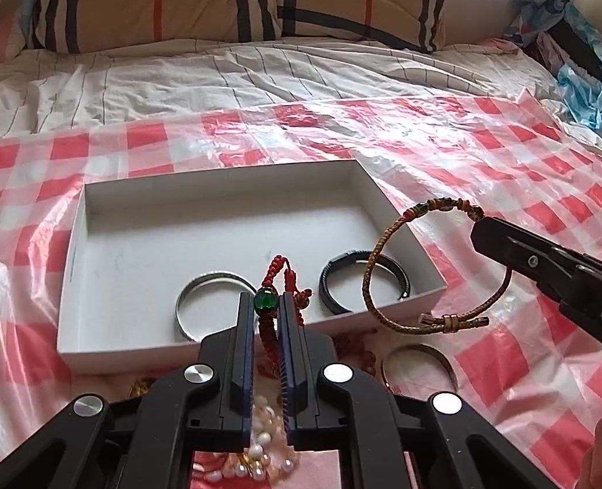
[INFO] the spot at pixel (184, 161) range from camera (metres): 0.413
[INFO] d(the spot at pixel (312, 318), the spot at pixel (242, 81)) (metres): 0.533
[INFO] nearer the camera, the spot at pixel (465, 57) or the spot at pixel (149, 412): spot at pixel (149, 412)
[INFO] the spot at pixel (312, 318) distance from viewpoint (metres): 0.273
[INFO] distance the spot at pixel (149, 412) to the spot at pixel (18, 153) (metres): 0.503
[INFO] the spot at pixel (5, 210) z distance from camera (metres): 0.286
